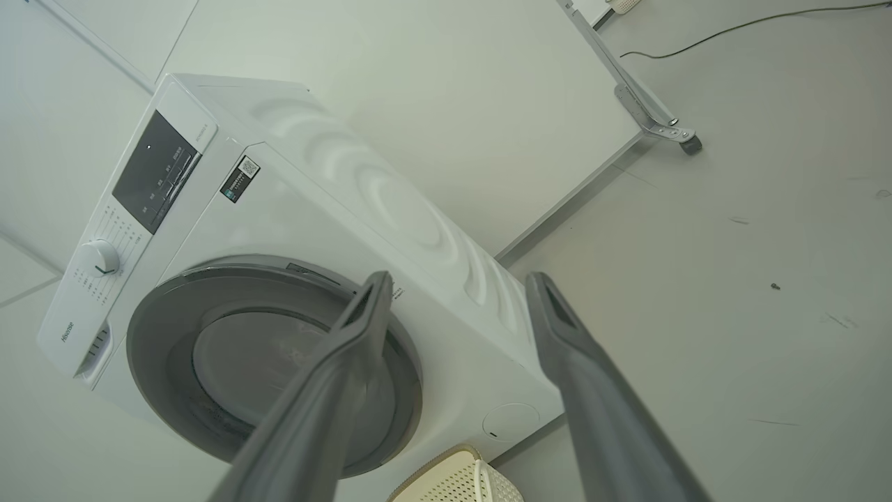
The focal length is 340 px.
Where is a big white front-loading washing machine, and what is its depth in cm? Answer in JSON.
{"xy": [255, 211], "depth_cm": 41.4}
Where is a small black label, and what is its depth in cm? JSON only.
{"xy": [246, 171], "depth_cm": 39.7}
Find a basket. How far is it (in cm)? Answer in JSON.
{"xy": [456, 478], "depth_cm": 58.1}
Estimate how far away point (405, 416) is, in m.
0.51
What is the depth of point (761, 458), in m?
0.37
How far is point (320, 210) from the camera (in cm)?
41.5
